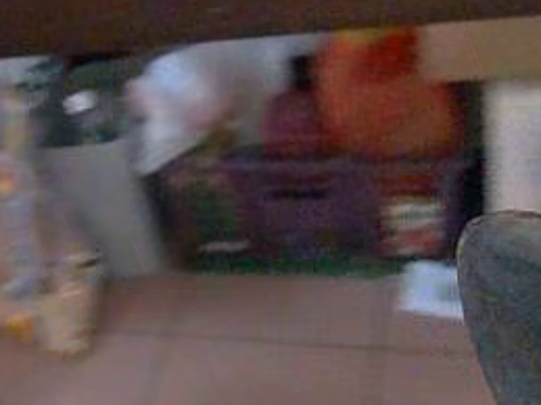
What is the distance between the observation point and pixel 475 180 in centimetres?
109.6

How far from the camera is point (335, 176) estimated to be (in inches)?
43.45

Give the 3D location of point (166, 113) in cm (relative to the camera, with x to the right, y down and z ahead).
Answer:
(-13.8, -11.7, 108.9)

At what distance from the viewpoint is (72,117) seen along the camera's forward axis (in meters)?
1.119

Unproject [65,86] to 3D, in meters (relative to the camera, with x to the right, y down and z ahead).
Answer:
(-0.286, -0.163, 1.140)

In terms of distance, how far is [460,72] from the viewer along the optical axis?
3.238 ft

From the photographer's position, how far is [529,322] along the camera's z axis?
0.091 meters

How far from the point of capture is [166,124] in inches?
42.97

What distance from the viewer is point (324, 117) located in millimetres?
1086

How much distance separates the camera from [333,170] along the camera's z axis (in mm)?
1095

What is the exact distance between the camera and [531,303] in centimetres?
9.0

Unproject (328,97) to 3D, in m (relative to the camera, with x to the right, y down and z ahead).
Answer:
(0.070, -0.134, 1.072)

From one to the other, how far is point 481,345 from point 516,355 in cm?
1.0
